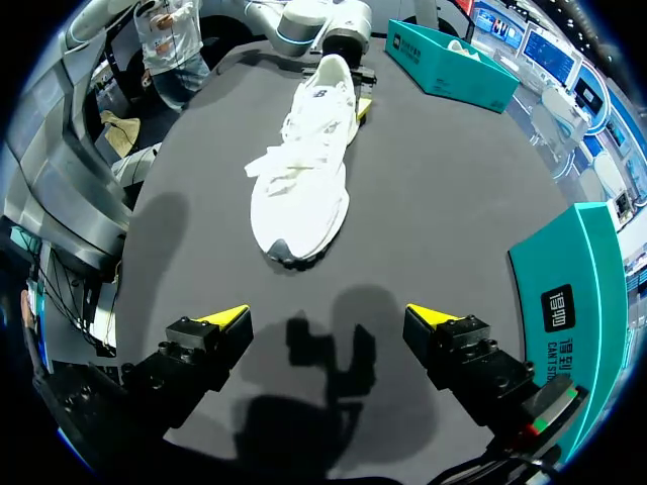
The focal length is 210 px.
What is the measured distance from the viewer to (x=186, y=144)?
1.074ft

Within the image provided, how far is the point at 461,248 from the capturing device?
24.2 cm

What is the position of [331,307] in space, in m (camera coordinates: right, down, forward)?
(0.003, 0.078, 0.215)

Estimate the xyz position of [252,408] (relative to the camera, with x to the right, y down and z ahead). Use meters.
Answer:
(-0.082, 0.191, 0.163)

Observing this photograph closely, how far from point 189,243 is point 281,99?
0.331 meters

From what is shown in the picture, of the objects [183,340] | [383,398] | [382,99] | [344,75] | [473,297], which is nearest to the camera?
[183,340]

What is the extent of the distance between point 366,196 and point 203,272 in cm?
22.7

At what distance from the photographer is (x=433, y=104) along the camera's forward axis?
1.266 ft

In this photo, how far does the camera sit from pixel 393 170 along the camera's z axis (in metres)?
0.293

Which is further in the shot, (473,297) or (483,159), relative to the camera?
(483,159)

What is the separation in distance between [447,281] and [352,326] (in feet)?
0.412

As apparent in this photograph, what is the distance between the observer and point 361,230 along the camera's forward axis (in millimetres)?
252

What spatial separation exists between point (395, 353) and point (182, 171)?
1.349 feet

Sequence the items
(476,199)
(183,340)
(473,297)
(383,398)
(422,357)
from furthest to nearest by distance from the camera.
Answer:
(476,199), (473,297), (383,398), (422,357), (183,340)

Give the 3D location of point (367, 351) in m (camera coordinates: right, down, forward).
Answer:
(0.041, 0.122, 0.195)

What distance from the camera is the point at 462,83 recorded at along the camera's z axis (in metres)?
0.357

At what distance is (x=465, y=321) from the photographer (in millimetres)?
76

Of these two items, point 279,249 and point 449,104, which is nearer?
point 279,249

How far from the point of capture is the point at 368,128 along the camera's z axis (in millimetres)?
332

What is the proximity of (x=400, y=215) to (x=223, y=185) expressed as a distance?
0.249 metres

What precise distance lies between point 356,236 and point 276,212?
0.315ft

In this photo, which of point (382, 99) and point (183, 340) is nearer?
point (183, 340)

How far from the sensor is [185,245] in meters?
0.242
